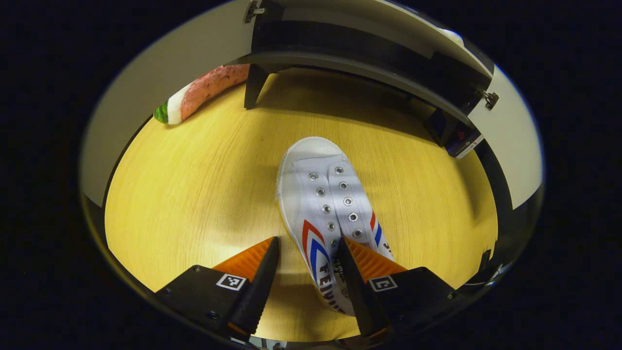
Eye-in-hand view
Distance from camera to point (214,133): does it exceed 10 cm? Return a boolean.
True
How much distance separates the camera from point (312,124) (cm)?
25.3 cm.
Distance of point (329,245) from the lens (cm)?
13.0 cm.
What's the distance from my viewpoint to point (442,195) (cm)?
22.1 cm.
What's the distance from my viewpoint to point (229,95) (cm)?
27.8 cm.
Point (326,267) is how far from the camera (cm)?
11.7 cm.
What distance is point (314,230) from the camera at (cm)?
12.7 cm.
